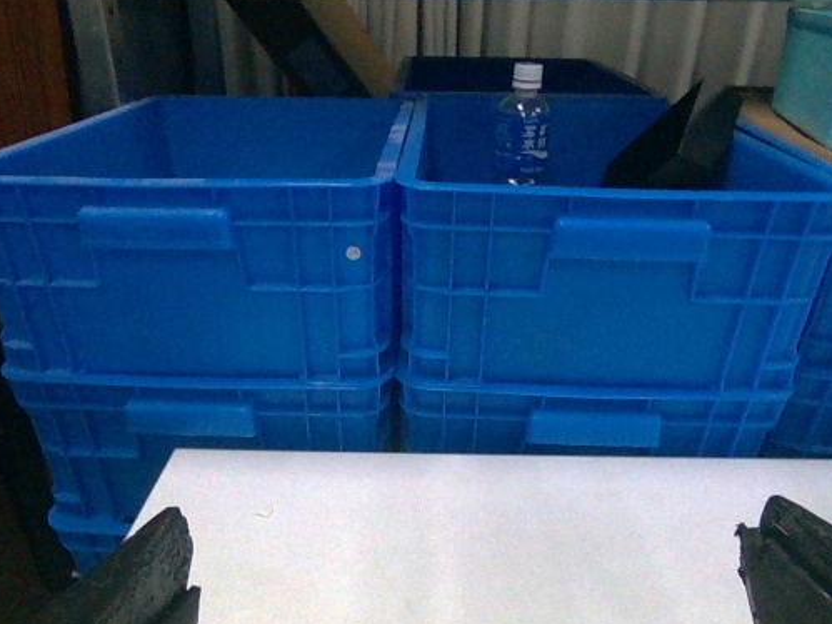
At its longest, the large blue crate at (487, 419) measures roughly 293 mm.
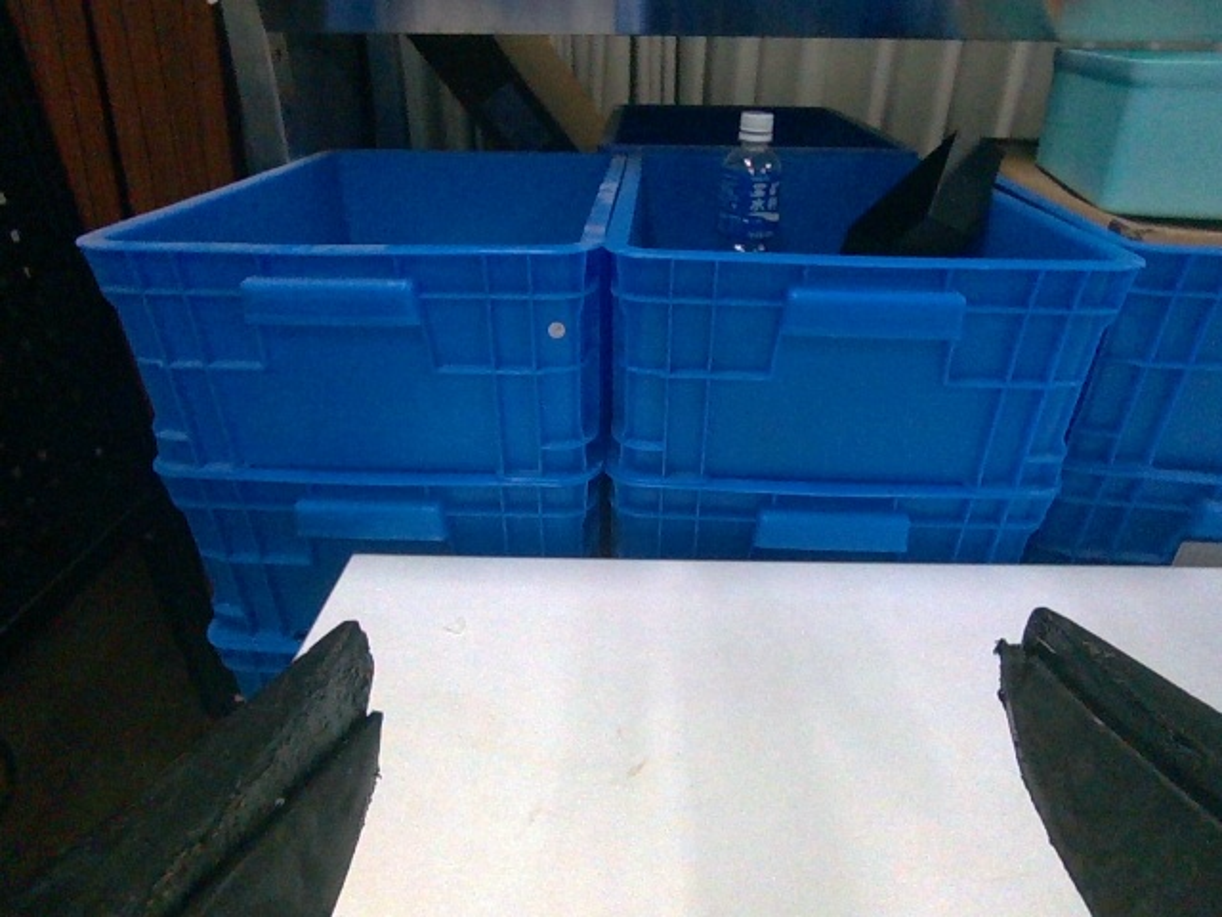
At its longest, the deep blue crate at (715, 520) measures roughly 296 mm.
